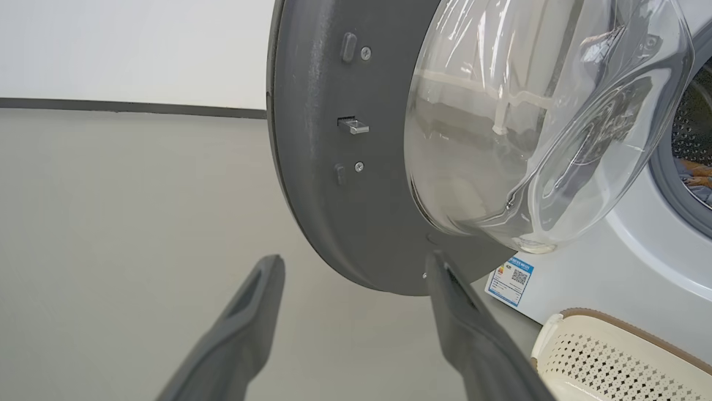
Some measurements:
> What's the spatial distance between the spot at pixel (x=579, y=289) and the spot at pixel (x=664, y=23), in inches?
17.9 in
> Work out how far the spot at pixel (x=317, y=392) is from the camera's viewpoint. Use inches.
20.8 in
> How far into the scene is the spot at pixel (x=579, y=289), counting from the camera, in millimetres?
589 mm
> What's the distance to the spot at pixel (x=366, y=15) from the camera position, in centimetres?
20.6 cm
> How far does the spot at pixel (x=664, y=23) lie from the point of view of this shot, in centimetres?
26.9 cm
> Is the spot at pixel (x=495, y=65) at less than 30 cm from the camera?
yes
